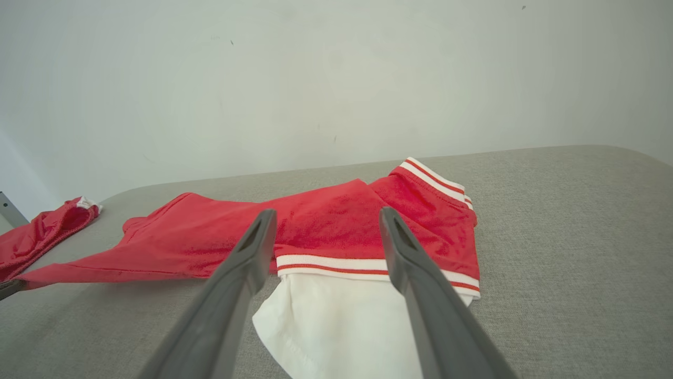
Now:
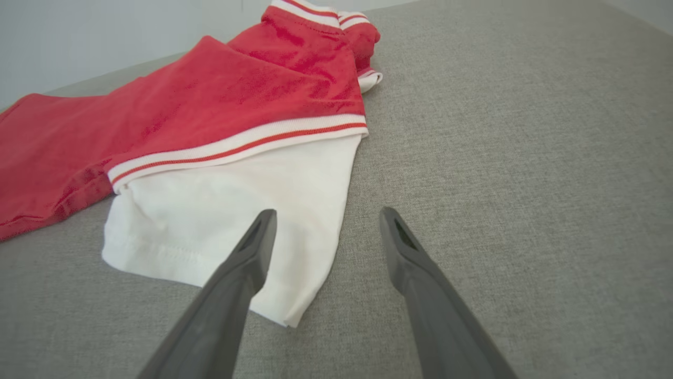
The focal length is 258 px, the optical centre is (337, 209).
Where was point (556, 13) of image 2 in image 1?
[622, 183]
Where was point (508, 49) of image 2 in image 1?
[579, 217]
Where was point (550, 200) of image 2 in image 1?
out of view
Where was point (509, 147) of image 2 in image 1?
[589, 318]
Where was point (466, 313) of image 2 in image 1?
on the gripper
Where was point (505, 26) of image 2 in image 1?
[573, 193]
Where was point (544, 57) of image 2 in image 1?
[615, 229]
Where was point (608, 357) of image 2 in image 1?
out of view
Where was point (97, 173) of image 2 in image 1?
hidden
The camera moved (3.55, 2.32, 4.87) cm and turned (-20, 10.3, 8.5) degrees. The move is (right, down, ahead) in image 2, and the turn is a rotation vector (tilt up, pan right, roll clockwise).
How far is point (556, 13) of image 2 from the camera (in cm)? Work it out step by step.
In image 1: (622, 183)
Lens distortion: too large to triangulate
Estimated depth ≈ 24.5 cm
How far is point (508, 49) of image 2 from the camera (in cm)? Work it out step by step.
In image 1: (579, 217)
Lens distortion: too large to triangulate
Estimated depth ≈ 21.3 cm
